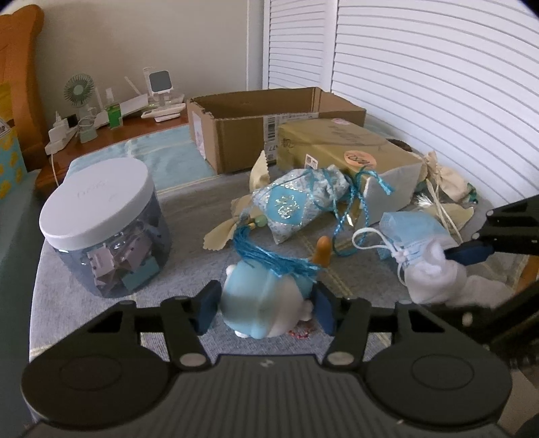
With x set to the white round lid's center column, would img[:, x:] contain the blue patterned cloth pouch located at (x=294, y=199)'s center?
=> Yes.
If you walked around to the far side and faced the camera, would the white round lid be on your left or right relative to the blue patterned cloth pouch?
=> Right.
